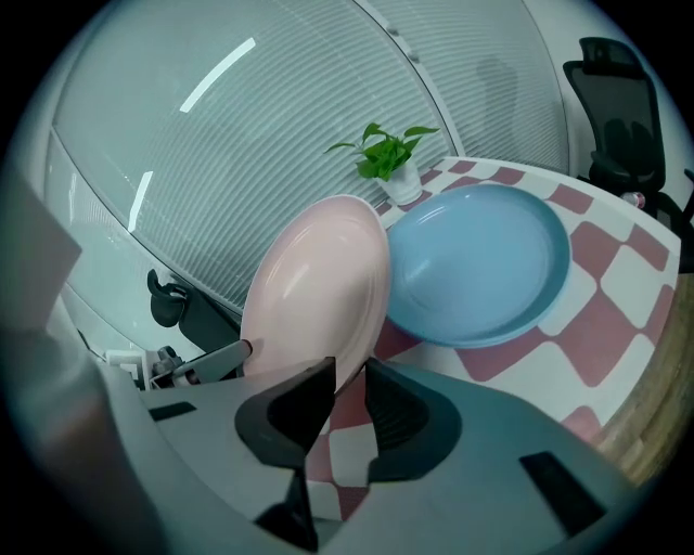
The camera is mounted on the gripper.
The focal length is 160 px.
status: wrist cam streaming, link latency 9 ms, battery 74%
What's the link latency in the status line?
9 ms
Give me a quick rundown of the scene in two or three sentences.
A wide fisheye view looks over black gripper fingers at a table with a checkered covering, holding two plates and a small potted plant. One plate is tilted up at the left, next to the other one. Behind the table are panels with horizontal slats, and a black office chair is at the upper right.
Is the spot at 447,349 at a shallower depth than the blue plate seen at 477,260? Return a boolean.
true
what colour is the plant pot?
White
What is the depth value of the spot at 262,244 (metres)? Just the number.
0.536
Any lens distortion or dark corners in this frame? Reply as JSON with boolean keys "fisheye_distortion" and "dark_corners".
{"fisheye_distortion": true, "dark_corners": true}
